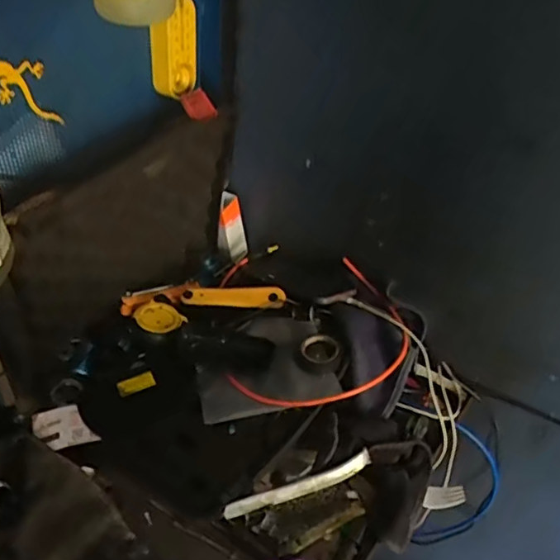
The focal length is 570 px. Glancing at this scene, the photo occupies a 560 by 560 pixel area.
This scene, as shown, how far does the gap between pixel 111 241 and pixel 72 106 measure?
14.8cm

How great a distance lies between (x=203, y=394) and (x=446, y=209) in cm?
33.7

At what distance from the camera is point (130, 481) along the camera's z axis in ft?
1.929

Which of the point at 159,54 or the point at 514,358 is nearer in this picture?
the point at 159,54

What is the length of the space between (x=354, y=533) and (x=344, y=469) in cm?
7.5

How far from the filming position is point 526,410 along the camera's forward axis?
71.7 centimetres

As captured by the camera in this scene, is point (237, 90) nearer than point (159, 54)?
No

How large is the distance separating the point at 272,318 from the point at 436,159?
0.903 feet

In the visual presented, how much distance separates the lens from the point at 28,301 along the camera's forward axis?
1.804 feet

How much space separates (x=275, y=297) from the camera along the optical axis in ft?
2.351

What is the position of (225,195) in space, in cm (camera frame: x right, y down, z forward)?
(-7.6, -11.6, 78.8)

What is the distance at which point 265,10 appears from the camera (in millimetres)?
595

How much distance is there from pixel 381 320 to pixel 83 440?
0.364 metres

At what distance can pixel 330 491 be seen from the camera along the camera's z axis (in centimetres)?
60.2

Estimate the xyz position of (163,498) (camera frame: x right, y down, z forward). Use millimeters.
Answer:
(-117, 220, 566)

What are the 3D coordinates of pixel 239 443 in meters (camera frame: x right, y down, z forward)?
(-0.042, 0.171, 0.589)

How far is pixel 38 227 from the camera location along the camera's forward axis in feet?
1.624

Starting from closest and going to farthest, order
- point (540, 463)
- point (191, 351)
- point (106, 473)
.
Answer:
point (106, 473)
point (191, 351)
point (540, 463)

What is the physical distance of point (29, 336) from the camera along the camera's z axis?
22.40 inches

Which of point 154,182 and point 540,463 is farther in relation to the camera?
point 540,463

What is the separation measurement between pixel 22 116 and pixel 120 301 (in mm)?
261

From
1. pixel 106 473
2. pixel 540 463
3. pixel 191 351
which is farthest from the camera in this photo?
pixel 540 463

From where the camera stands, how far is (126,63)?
1.938 feet
